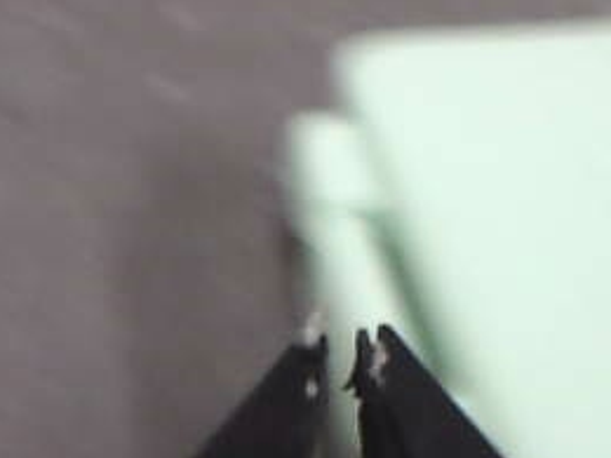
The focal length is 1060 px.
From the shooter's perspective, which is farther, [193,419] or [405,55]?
[405,55]

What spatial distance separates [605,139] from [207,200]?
17.9cm

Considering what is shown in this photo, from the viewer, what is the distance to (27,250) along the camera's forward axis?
0.437m

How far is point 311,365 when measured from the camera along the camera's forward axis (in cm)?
11.4

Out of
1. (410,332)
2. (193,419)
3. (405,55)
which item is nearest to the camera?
(410,332)

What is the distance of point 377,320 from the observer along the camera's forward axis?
0.316 m

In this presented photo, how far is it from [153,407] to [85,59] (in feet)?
0.757

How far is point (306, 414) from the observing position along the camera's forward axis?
0.102m

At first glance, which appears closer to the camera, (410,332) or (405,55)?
(410,332)

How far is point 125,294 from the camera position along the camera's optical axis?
1.381 ft

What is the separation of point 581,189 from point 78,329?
191 mm

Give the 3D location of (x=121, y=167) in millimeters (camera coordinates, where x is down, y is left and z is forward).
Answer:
(-28, 82, 480)

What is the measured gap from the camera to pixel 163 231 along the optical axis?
44.9 cm

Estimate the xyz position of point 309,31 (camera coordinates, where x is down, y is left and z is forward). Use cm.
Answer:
(-10.9, -0.2, 57.9)

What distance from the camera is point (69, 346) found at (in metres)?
0.400

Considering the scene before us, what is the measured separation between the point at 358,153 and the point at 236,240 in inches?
3.83

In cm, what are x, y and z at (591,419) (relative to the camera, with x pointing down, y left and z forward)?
(4.7, -7.2, 27.2)

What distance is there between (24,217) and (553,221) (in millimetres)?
229

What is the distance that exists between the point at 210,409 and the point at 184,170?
0.442 ft

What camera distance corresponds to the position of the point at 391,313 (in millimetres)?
321

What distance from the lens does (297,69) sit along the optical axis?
1.801 ft

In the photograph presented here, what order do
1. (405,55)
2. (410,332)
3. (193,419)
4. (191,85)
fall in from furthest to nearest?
(191,85) → (405,55) → (193,419) → (410,332)
